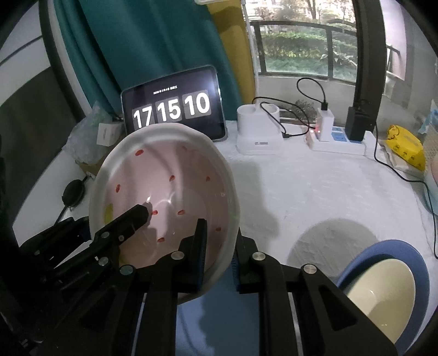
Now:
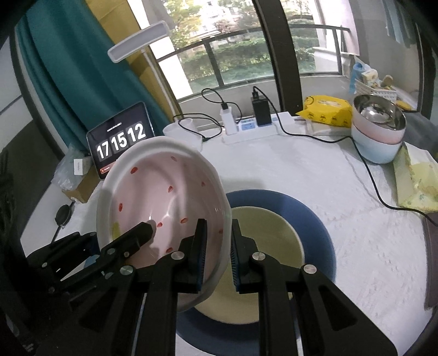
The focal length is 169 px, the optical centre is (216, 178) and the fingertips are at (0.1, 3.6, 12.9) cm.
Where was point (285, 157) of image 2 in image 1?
[375, 186]
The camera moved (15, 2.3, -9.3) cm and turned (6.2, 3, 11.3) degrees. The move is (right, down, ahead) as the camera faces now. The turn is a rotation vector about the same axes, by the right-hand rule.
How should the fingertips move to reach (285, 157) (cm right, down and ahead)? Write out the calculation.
Same point in image 1: (375, 186)
Lens distortion: too large to triangulate
Estimated depth ≈ 32.1 cm
Right of the camera ≈ 14.0 cm
Down from the camera ≈ -4.4 cm
Offset = (right, down, depth) − fingertips = (14.0, -4.4, 32.1) − (0.1, 3.6, 12.9) = (13.9, -8.0, 19.2) cm
Would closing now pinch that exact spot? no
